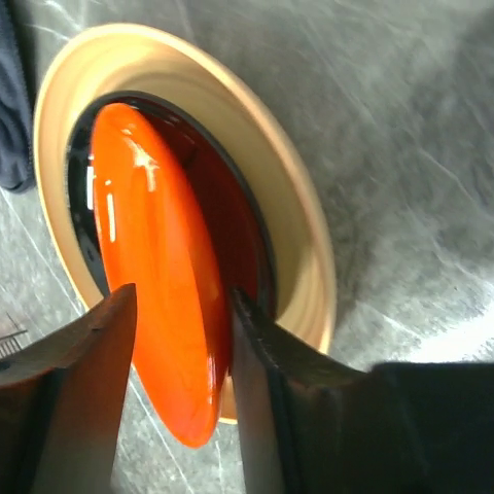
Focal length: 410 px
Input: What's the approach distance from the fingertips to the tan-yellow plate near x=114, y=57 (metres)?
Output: About 0.097 metres.
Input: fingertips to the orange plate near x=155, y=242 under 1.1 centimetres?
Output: No.
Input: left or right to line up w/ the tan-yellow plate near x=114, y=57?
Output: Left.
